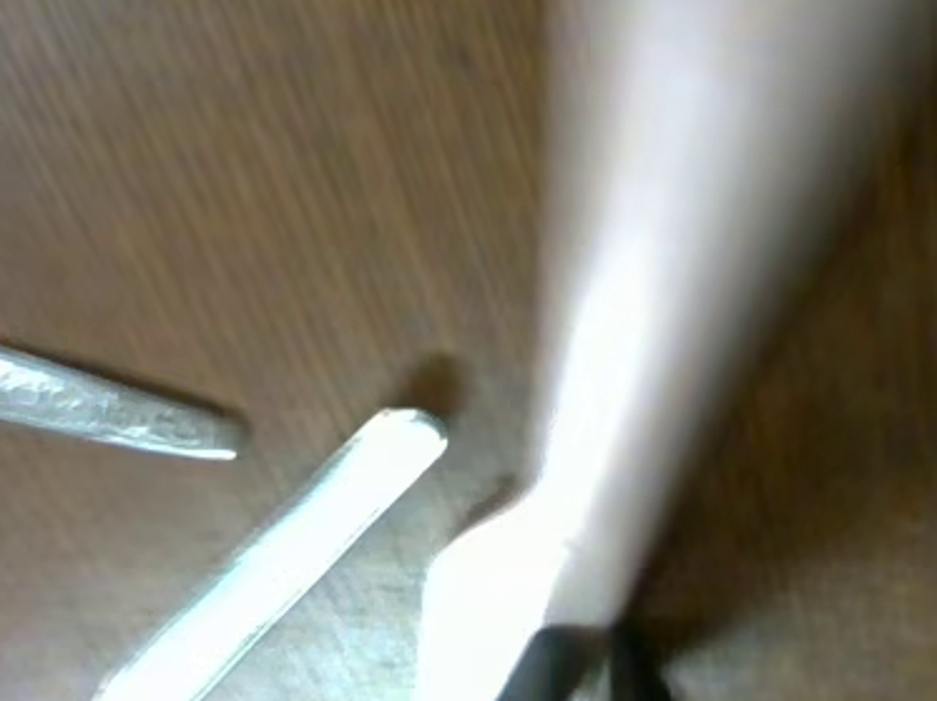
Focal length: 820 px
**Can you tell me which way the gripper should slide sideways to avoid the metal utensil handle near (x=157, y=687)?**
right

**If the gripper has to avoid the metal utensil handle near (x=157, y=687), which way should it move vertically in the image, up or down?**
up

